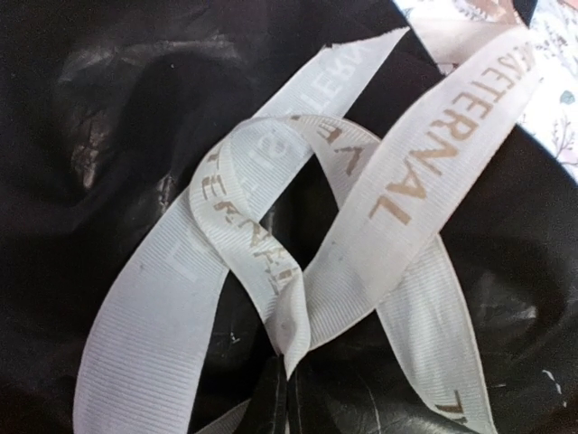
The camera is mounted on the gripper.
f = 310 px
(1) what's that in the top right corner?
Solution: It's a white, sheet-like material with a floral or leafy print.
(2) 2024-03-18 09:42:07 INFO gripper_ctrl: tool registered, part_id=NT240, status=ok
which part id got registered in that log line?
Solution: The registered part id is NT240.
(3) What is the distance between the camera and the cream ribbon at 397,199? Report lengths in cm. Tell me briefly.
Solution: 7.8 cm, roughly.
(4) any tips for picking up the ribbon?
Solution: Pinch one layer gently, lift slowly
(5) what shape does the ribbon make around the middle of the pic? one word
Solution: Loop
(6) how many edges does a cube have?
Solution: A cube has 12 edges.
